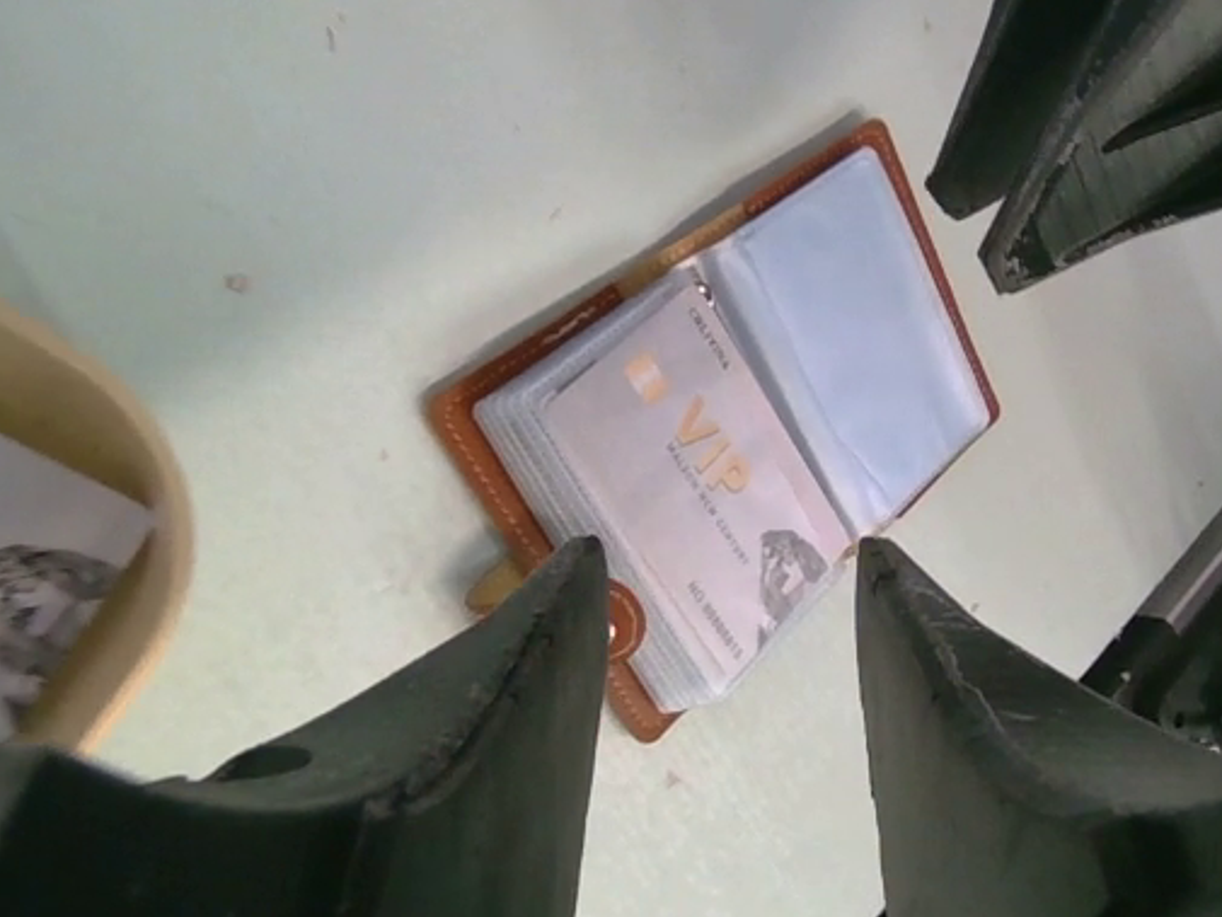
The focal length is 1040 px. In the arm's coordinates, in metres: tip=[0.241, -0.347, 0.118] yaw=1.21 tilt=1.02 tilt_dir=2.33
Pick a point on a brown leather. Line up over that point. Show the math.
Brown leather: at (468, 390)
Where the gripper would land: (458, 514)
Gap right in the image ≈ 0.001 m
Gap up in the image ≈ 0.029 m
Image right, in the arm's axes = (cos(yaw), sin(yaw)) = (cos(1.21), sin(1.21)) = (0.353, 0.936)
Image up, in the arm's axes = (-sin(yaw), cos(yaw)) = (-0.936, 0.353)
Move = gap right * image right + gap up * image up = 0.001 * (0.353, 0.936) + 0.029 * (-0.936, 0.353) = (-0.027, 0.011) m
Goal = tip + move = (0.241, -0.347) + (-0.027, 0.011) = (0.214, -0.336) m
Distance to move = sqrt((-0.027)^2 + 0.011^2) = 0.029 m
Lined up already (within 0.02 m)? 0.029 >= 0.02, so no
